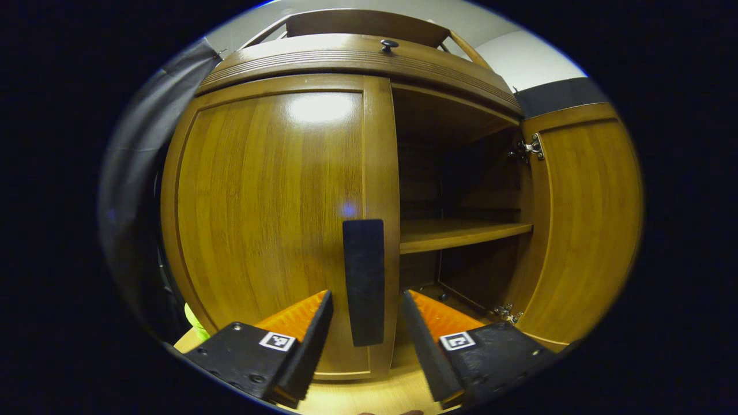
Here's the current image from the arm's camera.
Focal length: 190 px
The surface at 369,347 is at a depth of 15.7 centimeters.
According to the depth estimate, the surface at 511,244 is 26.0 centimeters from the camera.
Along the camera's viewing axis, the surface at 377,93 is 15.4 centimeters out.
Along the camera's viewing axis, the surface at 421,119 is 27.0 centimeters out.
